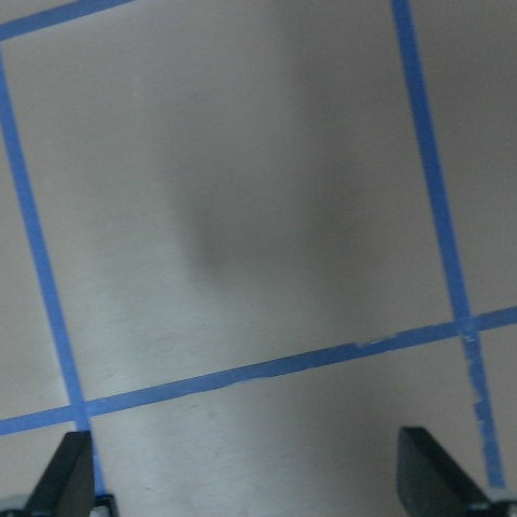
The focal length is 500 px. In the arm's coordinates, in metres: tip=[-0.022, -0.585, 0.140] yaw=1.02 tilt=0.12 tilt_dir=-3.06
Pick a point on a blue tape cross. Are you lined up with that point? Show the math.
Blue tape cross: pixel (470, 336)
Going straight down, the gripper lands at: (242, 349)
Offset right in the picture: about 0.135 m
Offset up in the picture: about 0.007 m
Picture right, in the arm's axes = (cos(yaw), sin(yaw)) = (cos(1.02), sin(1.02)) = (0.523, 0.852)
Picture up, in the arm's axes = (-sin(yaw), cos(yaw)) = (-0.852, 0.523)
Move = offset right * picture right + offset up * picture up = 0.135 * (0.523, 0.852) + 0.007 * (-0.852, 0.523) = (0.065, 0.119) m
Goal = tip + move = (-0.022, -0.585) + (0.065, 0.119) = (0.043, -0.466) m
Length of the move = sqrt(0.065^2 + 0.119^2) = 0.136 m
Lined up (within 0.02 m)? 0.136 >= 0.02, so no
